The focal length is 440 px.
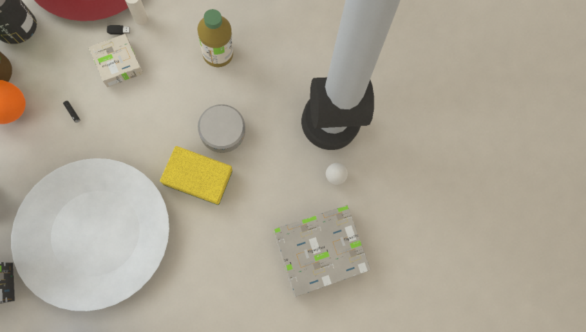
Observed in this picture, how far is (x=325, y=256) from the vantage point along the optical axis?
2.480 feet

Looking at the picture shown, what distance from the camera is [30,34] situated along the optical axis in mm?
824

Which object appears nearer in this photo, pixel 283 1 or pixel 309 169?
pixel 309 169

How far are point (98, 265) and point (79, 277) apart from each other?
0.034m

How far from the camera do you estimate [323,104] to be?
2.301 ft

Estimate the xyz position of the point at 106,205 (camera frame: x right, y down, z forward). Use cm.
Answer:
(-32.7, 6.9, 76.9)

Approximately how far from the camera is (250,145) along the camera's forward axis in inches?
32.45

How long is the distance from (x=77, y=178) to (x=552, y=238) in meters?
0.883

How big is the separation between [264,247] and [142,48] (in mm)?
448

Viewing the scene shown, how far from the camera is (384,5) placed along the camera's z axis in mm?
509

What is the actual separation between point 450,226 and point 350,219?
20.2cm

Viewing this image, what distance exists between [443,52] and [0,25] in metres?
0.837

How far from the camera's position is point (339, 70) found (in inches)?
24.92

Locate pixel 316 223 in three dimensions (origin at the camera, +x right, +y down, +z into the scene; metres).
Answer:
(0.042, 0.100, 0.768)

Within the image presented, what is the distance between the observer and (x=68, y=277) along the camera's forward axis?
2.404ft

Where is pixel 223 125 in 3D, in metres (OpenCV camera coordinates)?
(-0.125, -0.073, 0.792)

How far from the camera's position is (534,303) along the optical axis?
0.804 metres

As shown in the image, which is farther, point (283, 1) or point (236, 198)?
point (283, 1)

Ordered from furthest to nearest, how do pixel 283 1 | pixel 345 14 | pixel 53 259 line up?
pixel 283 1 > pixel 53 259 > pixel 345 14

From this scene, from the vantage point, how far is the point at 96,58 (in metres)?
0.807

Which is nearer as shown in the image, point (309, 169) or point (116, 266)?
point (116, 266)

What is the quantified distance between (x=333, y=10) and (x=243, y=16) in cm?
18.7

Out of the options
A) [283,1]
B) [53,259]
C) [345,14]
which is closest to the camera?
[345,14]
